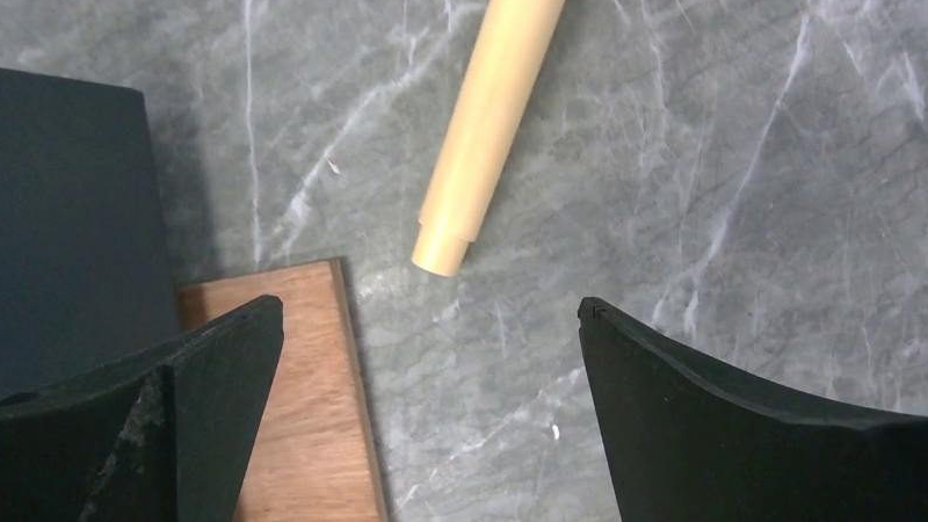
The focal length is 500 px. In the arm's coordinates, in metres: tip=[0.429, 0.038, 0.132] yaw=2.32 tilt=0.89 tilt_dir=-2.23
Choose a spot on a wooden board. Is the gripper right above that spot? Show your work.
Wooden board: at (313, 477)
Going straight down, the gripper lands at: (483, 278)
Error right in the image ~ -0.094 m
Error up in the image ~ -0.110 m
Image right, in the arm's axes = (cos(yaw), sin(yaw)) = (cos(2.32), sin(2.32)) = (-0.681, 0.732)
Image up, in the arm's axes = (-sin(yaw), cos(yaw)) = (-0.732, -0.681)
Move = error right * image right + error up * image up = -0.094 * (-0.681, 0.732) + (-0.110) * (-0.732, -0.681) = (0.145, 0.006) m
Goal = tip + move = (0.429, 0.038) + (0.145, 0.006) = (0.574, 0.044) m
Distance to move = sqrt(0.145**2 + 0.006**2) = 0.145 m
Lined up (within 0.02 m)? 0.145 >= 0.02, so no
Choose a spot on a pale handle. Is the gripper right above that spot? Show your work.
Pale handle: at (494, 123)
Going straight down, the gripper lands at: (483, 278)
Error right in the image ~ 0.009 m
Error up in the image ~ 0.075 m
Image right, in the arm's axes = (cos(yaw), sin(yaw)) = (cos(2.32), sin(2.32)) = (-0.681, 0.732)
Image up, in the arm's axes = (-sin(yaw), cos(yaw)) = (-0.732, -0.681)
Move = error right * image right + error up * image up = 0.009 * (-0.681, 0.732) + 0.075 * (-0.732, -0.681) = (-0.061, -0.044) m
Goal = tip + move = (0.429, 0.038) + (-0.061, -0.044) = (0.368, -0.006) m
Distance to move = sqrt((-0.061)**2 + (-0.044)**2) = 0.075 m
Lined up (within 0.02 m)? 0.075 >= 0.02, so no
